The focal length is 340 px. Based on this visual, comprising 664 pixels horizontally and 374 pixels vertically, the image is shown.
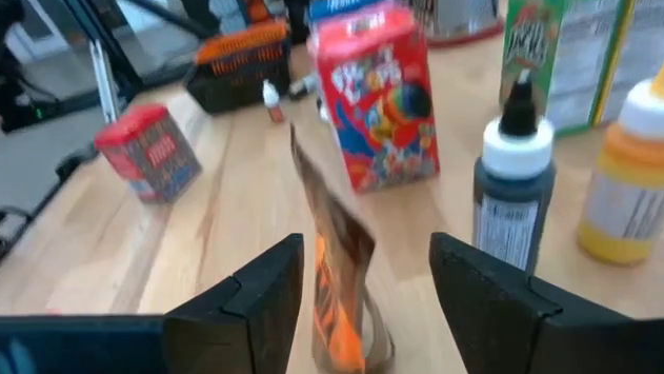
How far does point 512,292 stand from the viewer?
0.214ft

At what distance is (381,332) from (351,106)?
14.7 cm

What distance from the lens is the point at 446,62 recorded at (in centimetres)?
44.2

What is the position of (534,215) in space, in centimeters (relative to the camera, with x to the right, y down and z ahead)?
(9.3, 1.3, 15.4)

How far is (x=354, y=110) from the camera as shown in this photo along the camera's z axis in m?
0.241

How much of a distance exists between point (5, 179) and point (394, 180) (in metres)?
0.602

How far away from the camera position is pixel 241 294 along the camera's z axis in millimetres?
65

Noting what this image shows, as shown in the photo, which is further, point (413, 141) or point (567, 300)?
point (413, 141)

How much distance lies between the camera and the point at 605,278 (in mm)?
185

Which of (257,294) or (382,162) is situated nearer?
(257,294)

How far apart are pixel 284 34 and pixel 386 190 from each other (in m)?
0.371

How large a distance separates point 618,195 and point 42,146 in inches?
30.65

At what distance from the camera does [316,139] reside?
1.226 ft

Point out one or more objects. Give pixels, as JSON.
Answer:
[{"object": "packet", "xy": [337, 287]}]

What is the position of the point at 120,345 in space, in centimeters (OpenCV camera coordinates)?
(-2.2, 1.6, 3.5)

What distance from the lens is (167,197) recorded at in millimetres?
344

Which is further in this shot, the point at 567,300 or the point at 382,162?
the point at 382,162

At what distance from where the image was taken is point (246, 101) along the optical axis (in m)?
0.476
